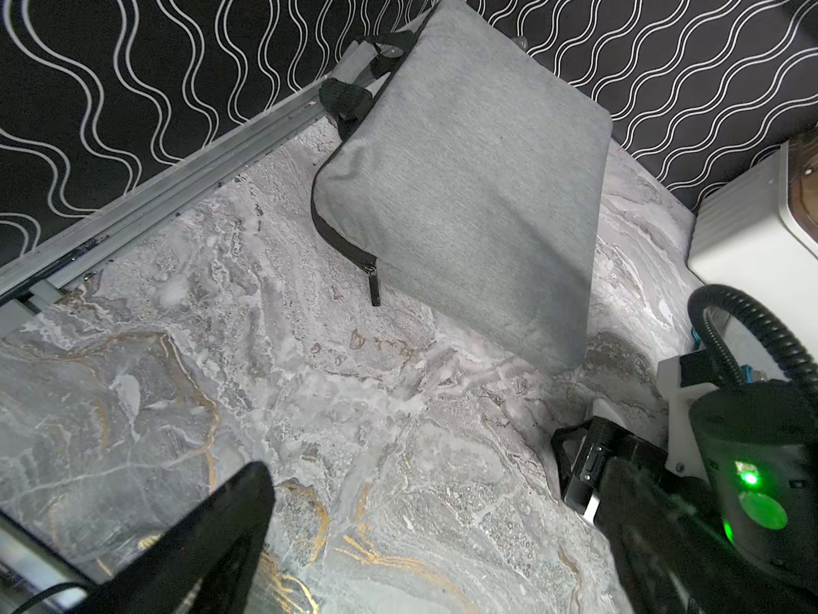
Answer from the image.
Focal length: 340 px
Q1. Shift needed to aim at the grey bag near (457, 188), excluding any forward motion?
[a] right: 1.8 centimeters / up: 2.2 centimeters
[b] right: 1.8 centimeters / down: 2.2 centimeters
A1. [a] right: 1.8 centimeters / up: 2.2 centimeters

Q2. In the approach direction, what's the distance between the fingertips and the grey bag?
[a] 54.4 centimeters
[b] 29.7 centimeters
A2. [b] 29.7 centimeters

